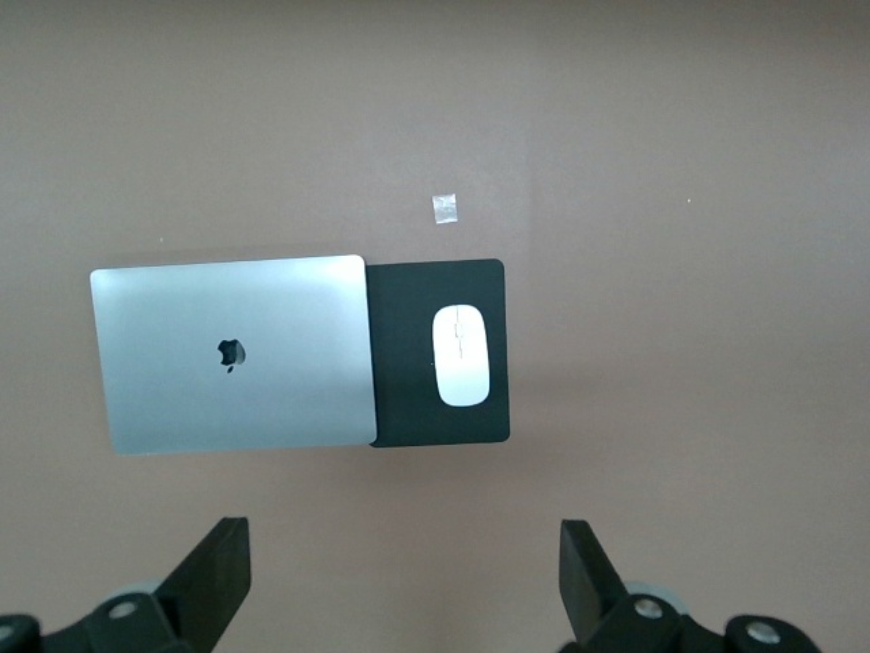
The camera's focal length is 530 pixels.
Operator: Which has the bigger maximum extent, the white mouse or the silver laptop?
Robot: The silver laptop
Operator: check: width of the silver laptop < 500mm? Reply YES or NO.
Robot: YES
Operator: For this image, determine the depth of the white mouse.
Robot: 583mm
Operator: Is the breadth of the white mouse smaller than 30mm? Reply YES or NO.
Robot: NO
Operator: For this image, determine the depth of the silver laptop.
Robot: 581mm
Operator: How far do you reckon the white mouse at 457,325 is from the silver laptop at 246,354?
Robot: 235mm
